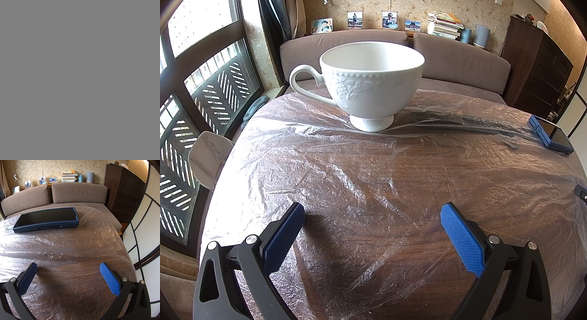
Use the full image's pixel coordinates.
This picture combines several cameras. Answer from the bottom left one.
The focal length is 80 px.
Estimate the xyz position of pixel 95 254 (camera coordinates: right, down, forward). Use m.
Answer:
(0.027, 0.026, 0.132)

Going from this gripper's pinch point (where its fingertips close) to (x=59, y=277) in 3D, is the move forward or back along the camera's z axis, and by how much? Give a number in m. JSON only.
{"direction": "back", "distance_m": 0.026}

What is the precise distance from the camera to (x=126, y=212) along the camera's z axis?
1.388m

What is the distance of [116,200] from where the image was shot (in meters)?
1.137

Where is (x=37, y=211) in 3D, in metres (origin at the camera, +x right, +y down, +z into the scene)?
(-0.116, -0.081, 0.175)

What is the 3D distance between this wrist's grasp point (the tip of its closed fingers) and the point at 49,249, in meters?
0.045

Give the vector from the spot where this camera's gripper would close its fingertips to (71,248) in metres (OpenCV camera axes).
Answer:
(0.000, -0.026, 0.007)

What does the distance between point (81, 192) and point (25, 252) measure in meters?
1.241

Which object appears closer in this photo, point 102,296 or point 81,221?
point 102,296

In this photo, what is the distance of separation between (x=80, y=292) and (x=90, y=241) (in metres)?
0.093

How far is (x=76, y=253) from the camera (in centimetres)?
12.9

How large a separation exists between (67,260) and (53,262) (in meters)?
0.023

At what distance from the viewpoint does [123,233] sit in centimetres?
122.7

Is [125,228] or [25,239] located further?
[125,228]

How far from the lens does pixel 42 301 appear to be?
0.238 feet

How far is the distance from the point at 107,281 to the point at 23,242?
0.170 m

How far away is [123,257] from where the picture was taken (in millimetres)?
138

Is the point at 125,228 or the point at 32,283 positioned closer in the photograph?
the point at 32,283

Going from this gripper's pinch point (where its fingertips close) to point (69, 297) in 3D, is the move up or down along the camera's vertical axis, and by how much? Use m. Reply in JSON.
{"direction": "down", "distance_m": 0.040}

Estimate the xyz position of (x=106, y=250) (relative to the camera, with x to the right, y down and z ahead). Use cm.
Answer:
(5.2, 2.0, 13.9)

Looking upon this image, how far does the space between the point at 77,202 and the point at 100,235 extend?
46.96 inches

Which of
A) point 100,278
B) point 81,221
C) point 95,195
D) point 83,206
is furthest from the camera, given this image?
point 95,195

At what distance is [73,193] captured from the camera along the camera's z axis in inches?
41.33

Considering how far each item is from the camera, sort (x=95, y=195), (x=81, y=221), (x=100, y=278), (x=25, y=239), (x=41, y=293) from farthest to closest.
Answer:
1. (x=95, y=195)
2. (x=81, y=221)
3. (x=25, y=239)
4. (x=100, y=278)
5. (x=41, y=293)

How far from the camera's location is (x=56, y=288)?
0.090 m

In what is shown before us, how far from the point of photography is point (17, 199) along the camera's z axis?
0.777m

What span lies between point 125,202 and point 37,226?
1.630 m
